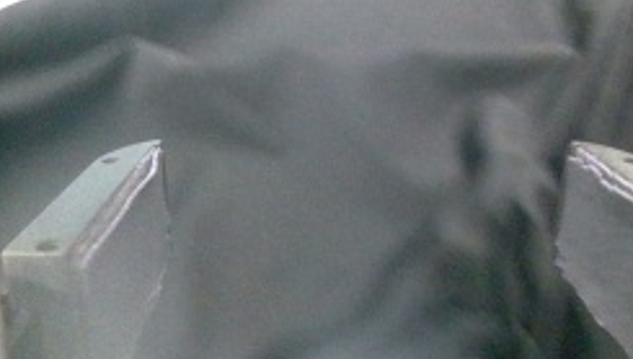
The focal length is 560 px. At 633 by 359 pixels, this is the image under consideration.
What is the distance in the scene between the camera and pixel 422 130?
0.187 metres

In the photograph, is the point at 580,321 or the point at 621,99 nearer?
the point at 580,321

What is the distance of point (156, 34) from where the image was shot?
22.4 centimetres

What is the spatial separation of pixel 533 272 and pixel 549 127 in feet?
0.173

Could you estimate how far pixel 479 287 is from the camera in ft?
0.509

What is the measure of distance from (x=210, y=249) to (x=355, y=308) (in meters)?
0.046

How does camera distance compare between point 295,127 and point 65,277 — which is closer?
point 65,277

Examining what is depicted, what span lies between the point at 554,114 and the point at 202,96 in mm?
122

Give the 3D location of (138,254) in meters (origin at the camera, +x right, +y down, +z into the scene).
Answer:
(-0.026, 0.011, 0.081)

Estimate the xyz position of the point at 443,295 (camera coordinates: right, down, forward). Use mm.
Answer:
(34, 31, 155)

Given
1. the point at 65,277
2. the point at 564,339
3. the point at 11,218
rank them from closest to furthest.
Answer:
the point at 65,277
the point at 564,339
the point at 11,218

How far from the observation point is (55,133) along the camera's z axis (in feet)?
0.651

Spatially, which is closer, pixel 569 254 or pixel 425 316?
pixel 569 254

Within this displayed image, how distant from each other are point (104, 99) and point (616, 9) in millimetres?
197

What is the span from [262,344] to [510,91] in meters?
0.117

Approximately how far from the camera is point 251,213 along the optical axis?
0.175 metres

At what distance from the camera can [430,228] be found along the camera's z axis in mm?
167

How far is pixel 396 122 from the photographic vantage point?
0.189 meters

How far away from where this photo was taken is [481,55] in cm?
20.3

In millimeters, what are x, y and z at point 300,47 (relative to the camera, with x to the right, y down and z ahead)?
(-6, -51, 213)

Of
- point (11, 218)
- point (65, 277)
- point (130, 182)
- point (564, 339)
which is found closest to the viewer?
point (65, 277)

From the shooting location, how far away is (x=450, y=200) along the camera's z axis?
6.74 inches

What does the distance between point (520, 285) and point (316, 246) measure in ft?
0.188
